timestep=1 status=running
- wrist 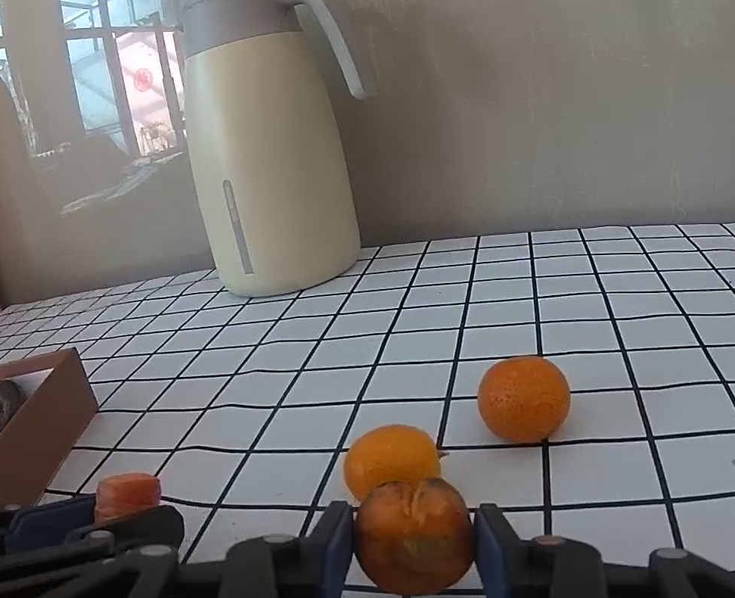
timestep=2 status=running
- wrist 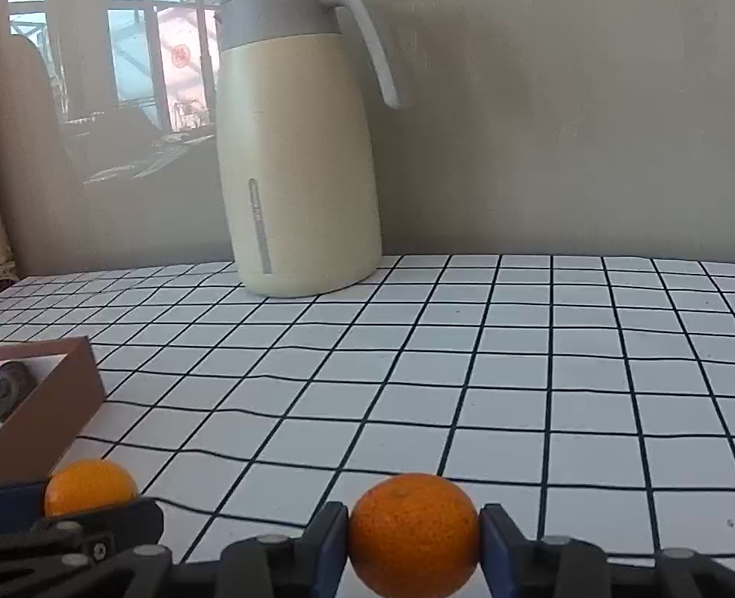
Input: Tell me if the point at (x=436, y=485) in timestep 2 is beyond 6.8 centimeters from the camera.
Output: Yes
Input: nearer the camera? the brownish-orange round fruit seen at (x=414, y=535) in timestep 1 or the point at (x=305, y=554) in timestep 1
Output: The point at (x=305, y=554) in timestep 1
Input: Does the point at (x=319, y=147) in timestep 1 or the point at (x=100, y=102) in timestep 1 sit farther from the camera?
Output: The point at (x=100, y=102) in timestep 1
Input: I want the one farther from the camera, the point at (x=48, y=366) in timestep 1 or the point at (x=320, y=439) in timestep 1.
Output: The point at (x=48, y=366) in timestep 1
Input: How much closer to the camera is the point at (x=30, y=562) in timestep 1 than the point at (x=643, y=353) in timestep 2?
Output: 20.5 centimeters
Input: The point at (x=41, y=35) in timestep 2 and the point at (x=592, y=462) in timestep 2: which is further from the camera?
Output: The point at (x=41, y=35) in timestep 2
